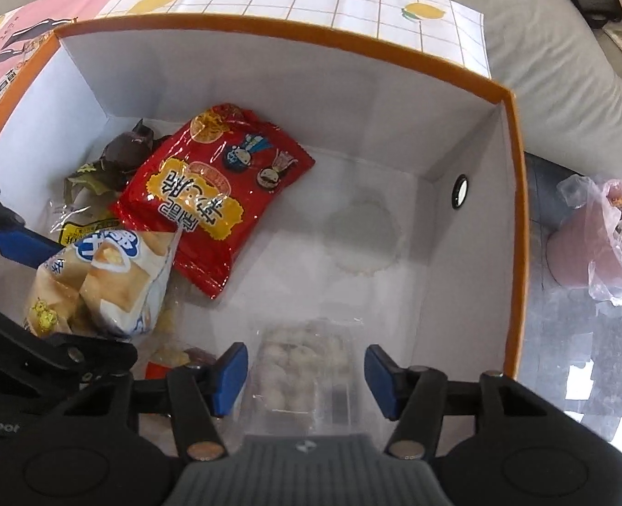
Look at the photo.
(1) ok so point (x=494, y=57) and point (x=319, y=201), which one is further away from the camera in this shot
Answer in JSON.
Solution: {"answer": "point (x=494, y=57)"}
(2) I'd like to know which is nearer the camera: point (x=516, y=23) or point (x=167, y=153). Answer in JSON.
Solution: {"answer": "point (x=167, y=153)"}
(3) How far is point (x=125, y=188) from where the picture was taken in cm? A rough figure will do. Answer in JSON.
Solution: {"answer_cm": 20}
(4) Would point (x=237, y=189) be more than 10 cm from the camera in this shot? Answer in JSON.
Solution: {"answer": true}
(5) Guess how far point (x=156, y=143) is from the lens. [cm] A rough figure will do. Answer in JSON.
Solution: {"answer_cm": 23}
